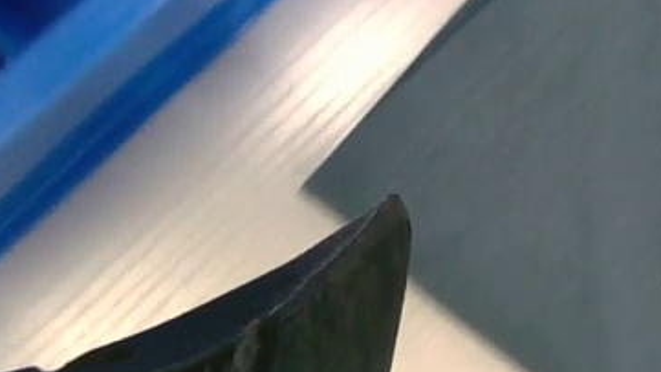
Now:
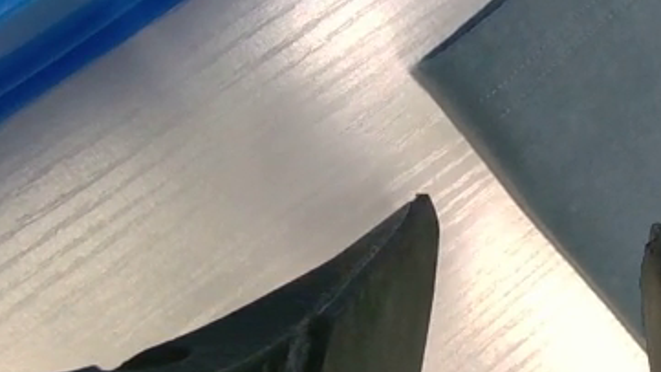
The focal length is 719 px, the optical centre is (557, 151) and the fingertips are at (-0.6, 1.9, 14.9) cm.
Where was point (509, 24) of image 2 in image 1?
[375, 138]
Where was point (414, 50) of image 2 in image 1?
[293, 178]
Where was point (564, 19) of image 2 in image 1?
[423, 125]
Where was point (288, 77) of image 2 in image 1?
[188, 222]
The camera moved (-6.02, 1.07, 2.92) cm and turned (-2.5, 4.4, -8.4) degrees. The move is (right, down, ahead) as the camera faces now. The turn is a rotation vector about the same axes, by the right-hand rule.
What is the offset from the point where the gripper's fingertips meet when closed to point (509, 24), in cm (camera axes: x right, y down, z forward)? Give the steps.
In image 1: (375, 138)
Lens distortion: small
Without the rotation = (375, 138) rotated by (2.5, -4.4, 8.4) degrees = (321, 75)
Shift in x = 321 - 509 = -188 px
Pixels from centre = 321 - 557 = -236 px
Depth = (focal length * move right - pixels from centre * move ahead) / shift = (719 * (-6.02) - (-236) * 2.92) / (-188) = (-4328.38 - (-689.12)) / (-188) = -3639.26 / (-188) = 19.4 cm
Right of the camera = (x - centre x) * depth / focal length = (509 - 557) * 19.4 / 719 = -1.3 cm
Down from the camera = (y - centre y) * depth / focal length = (24 - 151) * 19.4 / 719 = -3.4 cm
From the fingertips = (right, down, depth) - fingertips = (-1.3, -3.4, 19.4) - (-0.6, 1.9, 14.9) = (-0.7, -5.3, 4.5) cm
Between the fingers? no
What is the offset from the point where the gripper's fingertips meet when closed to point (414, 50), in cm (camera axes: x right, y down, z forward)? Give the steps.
In image 1: (293, 178)
Lens distortion: small
Without the rotation = (293, 178) rotated by (2.5, -4.4, 8.4) degrees = (230, 103)
Shift in x = 230 - 414 = -184 px
Pixels from centre = 230 - 557 = -327 px
Depth = (focal length * move right - pixels from centre * move ahead) / shift = (719 * (-6.02) - (-327) * 2.92) / (-184) = (-4328.38 - (-954.84)) / (-184) = -3373.54 / (-184) = 18.3 cm
Right of the camera = (x - centre x) * depth / focal length = (414 - 557) * 18.3 / 719 = -3.6 cm
Down from the camera = (y - centre y) * depth / focal length = (50 - 151) * 18.3 / 719 = -2.6 cm
From the fingertips = (right, down, depth) - fingertips = (-3.6, -2.6, 18.3) - (-0.6, 1.9, 14.9) = (-3.0, -4.5, 3.4) cm
Between the fingers? no
